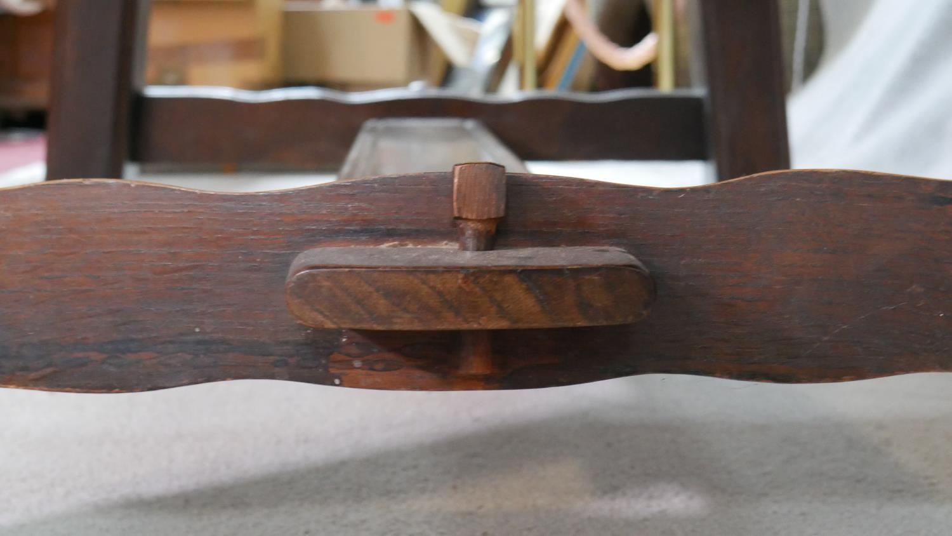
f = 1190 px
Q1. Who's farther from the camera here, the wooden stretcher rail at column 346, row 115 or the wooden tenon joint at column 468, row 280?
A1. The wooden stretcher rail, it's more distant.

Q2. The wooden tenon joint at column 468, row 280 — real length?
A2. 94 millimetres.

Q3. Give me the longest visible dimension of the wooden stretcher rail at column 346, row 115.
A3. Around 318 millimetres, longest side.

